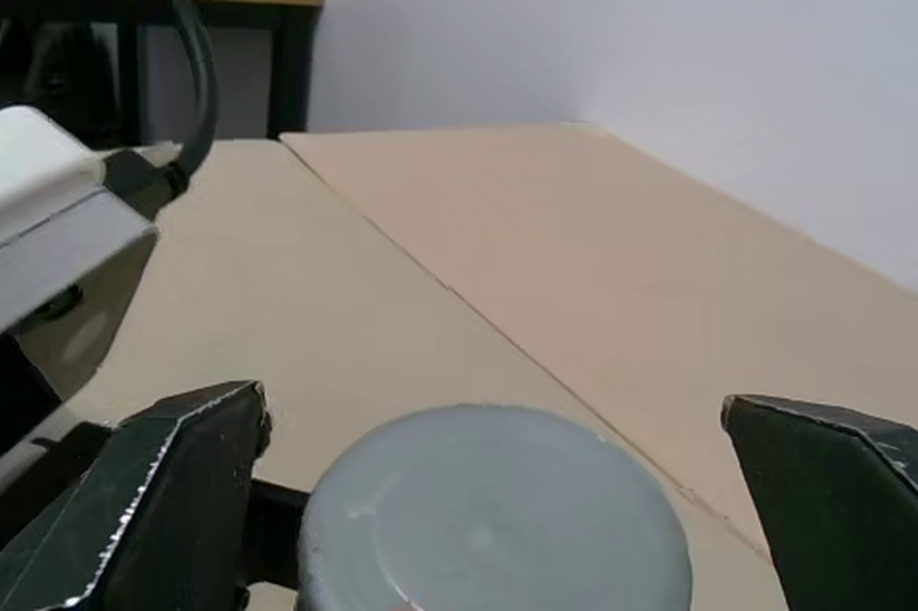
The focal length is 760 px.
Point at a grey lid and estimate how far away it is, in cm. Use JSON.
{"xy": [493, 518], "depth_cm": 8.9}
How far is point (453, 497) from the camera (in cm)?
8.7
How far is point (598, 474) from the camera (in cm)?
9.3
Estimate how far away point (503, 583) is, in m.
0.082
